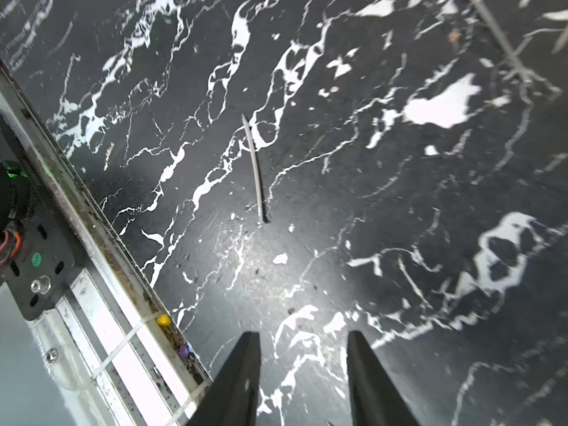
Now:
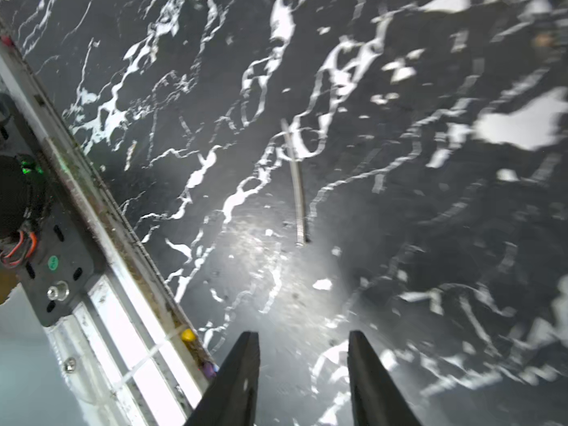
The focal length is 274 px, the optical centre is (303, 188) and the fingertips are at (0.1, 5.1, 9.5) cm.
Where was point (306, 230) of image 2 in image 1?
[264, 212]
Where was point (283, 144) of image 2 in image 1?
[243, 137]
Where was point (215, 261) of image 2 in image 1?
[185, 246]
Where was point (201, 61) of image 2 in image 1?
[170, 68]
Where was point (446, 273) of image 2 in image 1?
[384, 239]
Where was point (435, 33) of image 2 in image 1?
[368, 34]
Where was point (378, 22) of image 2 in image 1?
[321, 27]
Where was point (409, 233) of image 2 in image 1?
[353, 207]
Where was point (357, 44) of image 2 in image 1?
[304, 46]
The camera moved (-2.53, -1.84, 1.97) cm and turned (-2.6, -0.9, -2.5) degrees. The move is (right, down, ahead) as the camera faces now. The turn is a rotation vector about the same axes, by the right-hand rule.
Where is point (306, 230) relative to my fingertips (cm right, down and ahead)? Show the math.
Same point in image 1: (264, 212)
Lens distortion: small
Corrected for the turn = (264, 212) rotated by (2.6, 0.9, 2.5) degrees = (268, 198)
Parallax in x = 268 − 306 = -38 px
Pixels from centre = 268 − 303 = -35 px
Depth = (focal length × move right − pixels from centre × move ahead) / parallax = (274 × (-2.53) − (-35) × 1.97) / (-38) = (-693.22 − (-68.95)) / (-38) = -624.27 / (-38) = 16.4 cm
Right of the camera ≈ 0.2 cm
Down from the camera ≈ 2.3 cm
From the fingertips = (right, down, depth) − fingertips = (0.2, 2.3, 16.4) − (0.1, 5.1, 9.5) = (0.1, -2.8, 6.9) cm
Is that point where the fingertips would close? no
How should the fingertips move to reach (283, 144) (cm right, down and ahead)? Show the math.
Same point in image 1: (243, 137)
Lens distortion: small
Corrected for the turn = (243, 137) rotated by (2.6, 0.9, 2.5) degrees = (249, 122)
Parallax in x = 249 − 283 = -34 px
Pixels from centre = 249 − 303 = -54 px
Depth = (focal length × move right − pixels from centre × move ahead) / parallax = (274 × (-2.53) − (-54) × 1.97) / (-34) = (-693.22 − (-106.38)) / (-34) = -586.84 / (-34) = 17.3 cm
Right of the camera ≈ -1.2 cm
Down from the camera ≈ -2.6 cm
From the fingertips = (right, down, depth) − fingertips = (-1.2, -2.6, 17.3) − (0.1, 5.1, 9.5) = (-1.3, -7.7, 7.8) cm
Is that point where the fingertips would close? no
